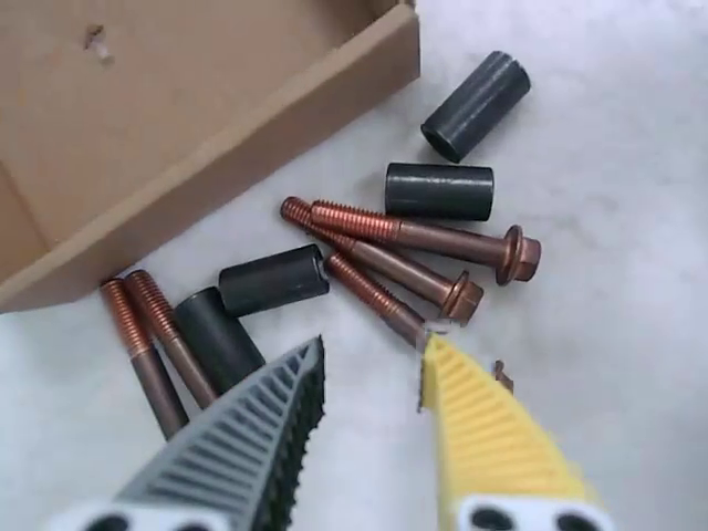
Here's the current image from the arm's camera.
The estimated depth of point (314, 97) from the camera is 147 millimeters.
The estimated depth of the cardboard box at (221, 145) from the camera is 144 millimeters.
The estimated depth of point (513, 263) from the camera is 162 millimeters.
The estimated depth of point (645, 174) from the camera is 173 millimeters.
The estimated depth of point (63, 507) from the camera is 189 millimeters.
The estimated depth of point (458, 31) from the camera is 180 millimeters.
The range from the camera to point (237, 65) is 185 millimeters.
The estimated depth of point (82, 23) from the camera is 190 millimeters.
